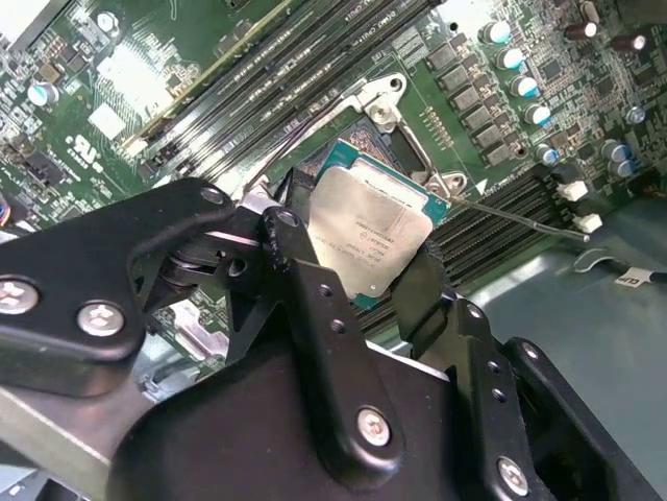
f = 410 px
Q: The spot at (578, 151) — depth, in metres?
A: 0.197m.
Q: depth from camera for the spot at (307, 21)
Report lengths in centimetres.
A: 17.0cm.
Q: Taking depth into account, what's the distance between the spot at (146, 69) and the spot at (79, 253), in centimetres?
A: 14.0cm.
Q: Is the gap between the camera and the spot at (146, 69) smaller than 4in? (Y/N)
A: N.
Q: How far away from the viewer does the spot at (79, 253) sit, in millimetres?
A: 71mm.
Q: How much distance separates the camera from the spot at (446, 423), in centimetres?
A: 8.2cm.
